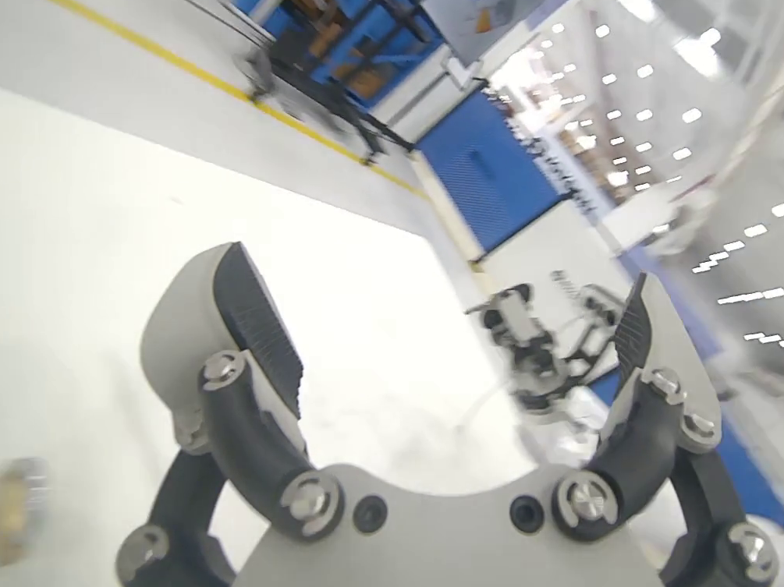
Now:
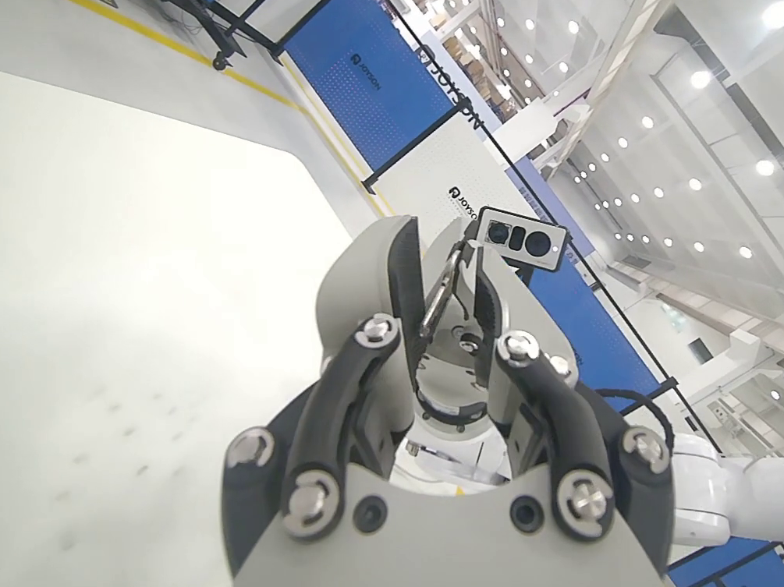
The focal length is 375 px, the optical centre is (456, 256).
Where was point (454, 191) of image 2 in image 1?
[558, 274]
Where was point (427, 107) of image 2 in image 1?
[536, 194]
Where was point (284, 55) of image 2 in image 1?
[417, 153]
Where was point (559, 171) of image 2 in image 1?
[679, 259]
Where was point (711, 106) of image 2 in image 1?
out of view
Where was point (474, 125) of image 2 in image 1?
[584, 211]
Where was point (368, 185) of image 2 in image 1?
[478, 264]
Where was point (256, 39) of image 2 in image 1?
[396, 141]
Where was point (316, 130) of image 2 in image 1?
[437, 214]
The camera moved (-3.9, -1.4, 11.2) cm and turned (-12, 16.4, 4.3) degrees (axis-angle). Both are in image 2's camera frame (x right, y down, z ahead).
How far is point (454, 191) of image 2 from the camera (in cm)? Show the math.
In image 1: (558, 274)
Lens distortion: small
Without the rotation = (558, 274) rotated by (12, -16.4, -4.3) degrees = (447, 192)
Parallax in x = 447 - 454 = -7 px, too small to triangulate
Estimated depth: about 305.6 cm
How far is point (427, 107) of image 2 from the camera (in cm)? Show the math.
In image 1: (536, 194)
Lens distortion: small
Without the rotation = (536, 194) rotated by (12, -16.4, -4.3) degrees = (420, 109)
Parallax in x = 420 - 427 = -7 px, too small to triangulate
Estimated depth: about 299.3 cm
